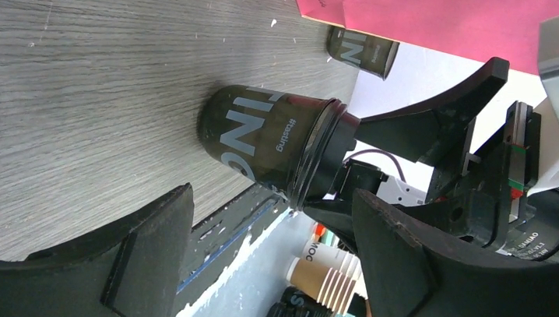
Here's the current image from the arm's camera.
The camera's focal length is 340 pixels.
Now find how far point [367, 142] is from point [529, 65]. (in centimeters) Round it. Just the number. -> 17
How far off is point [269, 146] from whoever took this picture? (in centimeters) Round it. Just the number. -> 23
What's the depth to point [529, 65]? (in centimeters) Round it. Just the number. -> 30
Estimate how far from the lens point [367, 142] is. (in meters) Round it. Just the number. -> 0.28
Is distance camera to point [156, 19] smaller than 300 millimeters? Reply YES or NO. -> YES
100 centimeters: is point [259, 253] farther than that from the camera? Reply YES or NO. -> NO
